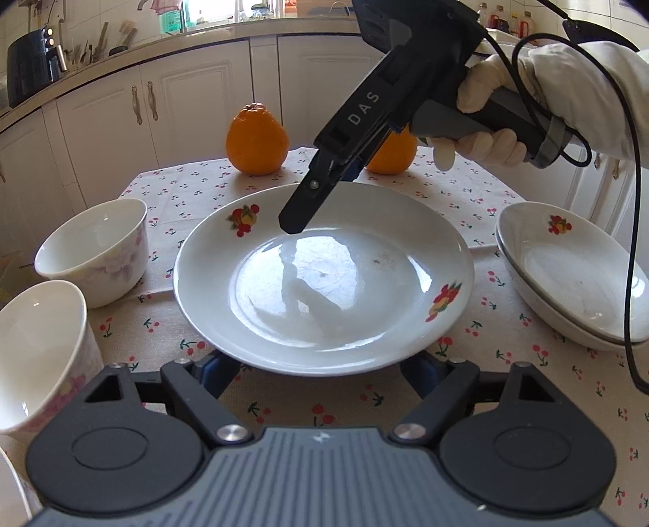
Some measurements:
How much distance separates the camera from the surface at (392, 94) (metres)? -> 0.132 m.
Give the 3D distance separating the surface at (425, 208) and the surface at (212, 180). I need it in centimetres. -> 28.4 cm.
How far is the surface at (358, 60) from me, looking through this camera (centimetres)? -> 81.3 cm.
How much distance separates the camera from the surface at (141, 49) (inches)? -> 24.1 in.
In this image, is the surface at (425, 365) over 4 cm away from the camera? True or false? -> True.
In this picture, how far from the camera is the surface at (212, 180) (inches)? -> 14.5 in.
